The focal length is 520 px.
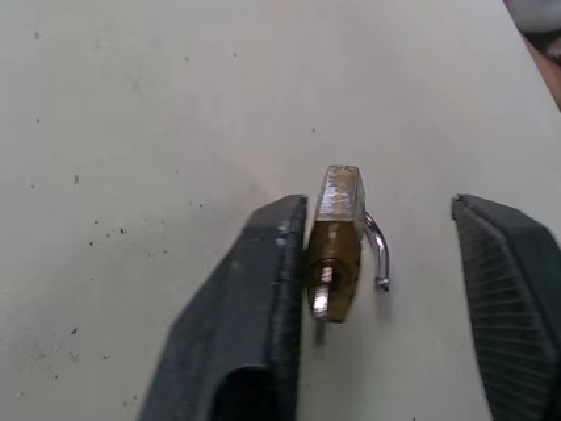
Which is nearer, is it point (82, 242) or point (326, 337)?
point (82, 242)

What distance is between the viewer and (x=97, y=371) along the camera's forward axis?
8.3 cm

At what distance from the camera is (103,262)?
90 millimetres

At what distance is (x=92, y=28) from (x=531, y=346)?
0.324 ft

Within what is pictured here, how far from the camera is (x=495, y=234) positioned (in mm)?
78

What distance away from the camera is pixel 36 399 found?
0.258ft

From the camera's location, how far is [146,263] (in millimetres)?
92

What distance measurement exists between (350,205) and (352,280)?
0.064ft

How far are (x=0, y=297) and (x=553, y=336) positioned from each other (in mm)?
76

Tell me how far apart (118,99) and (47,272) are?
3.7 centimetres

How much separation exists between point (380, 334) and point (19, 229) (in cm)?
7.9

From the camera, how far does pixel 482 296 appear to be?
0.080m

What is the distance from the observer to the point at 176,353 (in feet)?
0.247

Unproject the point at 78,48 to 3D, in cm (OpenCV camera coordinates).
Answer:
(-4.0, -3.2, 10.3)

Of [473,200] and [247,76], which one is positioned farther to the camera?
[247,76]

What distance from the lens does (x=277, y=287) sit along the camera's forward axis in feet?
0.243

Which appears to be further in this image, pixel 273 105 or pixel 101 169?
pixel 273 105

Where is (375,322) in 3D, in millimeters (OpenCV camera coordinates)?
(23, 27, 124)

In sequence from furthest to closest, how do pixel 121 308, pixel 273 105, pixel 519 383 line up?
pixel 273 105 → pixel 121 308 → pixel 519 383

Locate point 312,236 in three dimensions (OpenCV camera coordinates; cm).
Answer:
(0.6, 0.5, 10.2)

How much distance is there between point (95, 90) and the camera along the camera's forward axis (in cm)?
10.2

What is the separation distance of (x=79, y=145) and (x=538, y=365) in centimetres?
8.1

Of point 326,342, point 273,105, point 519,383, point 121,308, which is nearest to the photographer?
point 519,383
